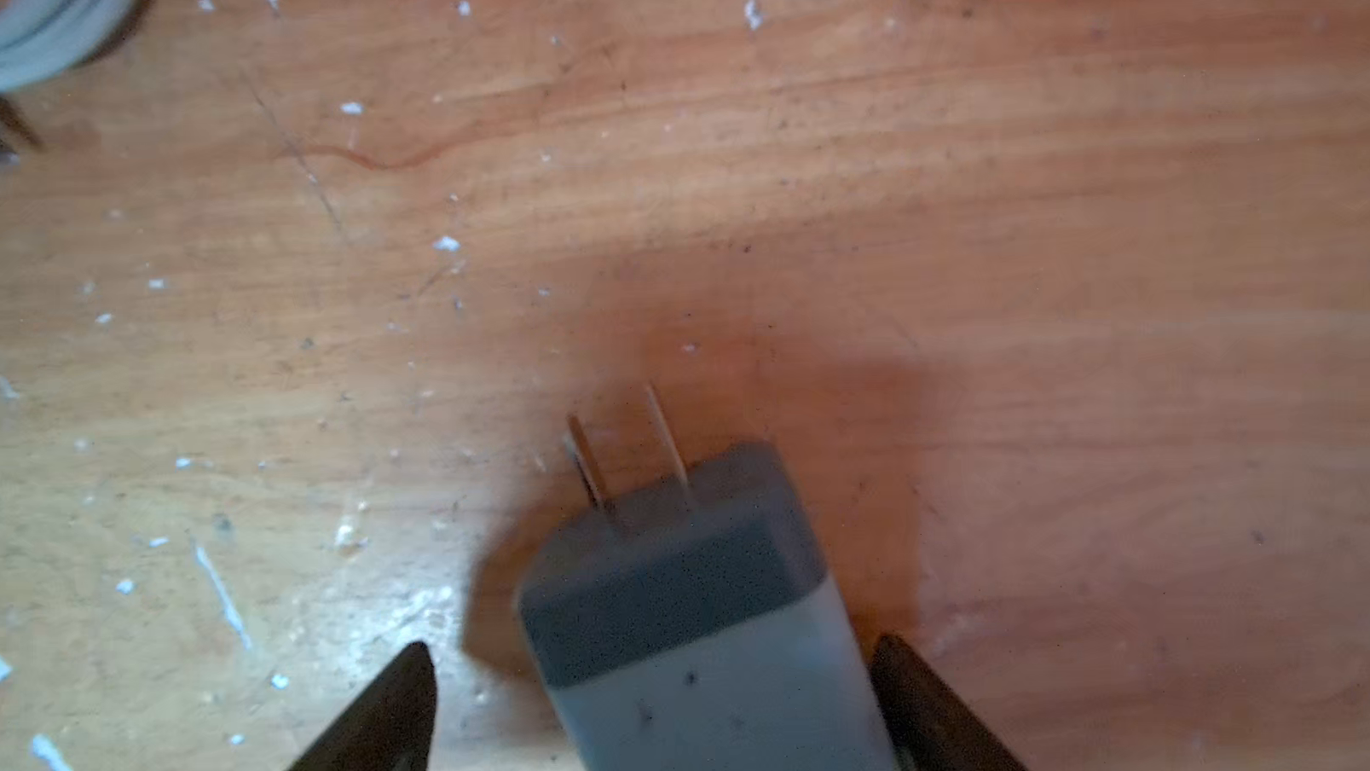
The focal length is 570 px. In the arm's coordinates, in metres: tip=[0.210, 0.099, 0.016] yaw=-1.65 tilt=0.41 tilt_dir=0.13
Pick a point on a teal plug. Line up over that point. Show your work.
Teal plug: at (698, 696)
Where the gripper would land: (660, 670)
Error right in the picture ≈ 0.007 m
Error up in the picture ≈ 0.011 m (as if seen from straight overhead; perspective puts the point's pixel below the landing spot)
Picture right, in the arm's axes = (cos(yaw), sin(yaw)) = (cos(-1.65), sin(-1.65)) = (-0.079, -0.997)
Picture up, in the arm's axes = (-sin(yaw), cos(yaw)) = (0.997, -0.079)
Move = error right · picture right + error up · picture up = 0.007 · (-0.079, -0.997) + 0.011 · (0.997, -0.079) = (0.010, -0.008) m
Goal = tip + move = (0.210, 0.099) + (0.010, -0.008) = (0.220, 0.091) m
Length of the move = √(0.010² + (-0.008)²) = 0.013 m
Lined up before the move (within 0.02 m)? 0.013 < 0.02, so yes
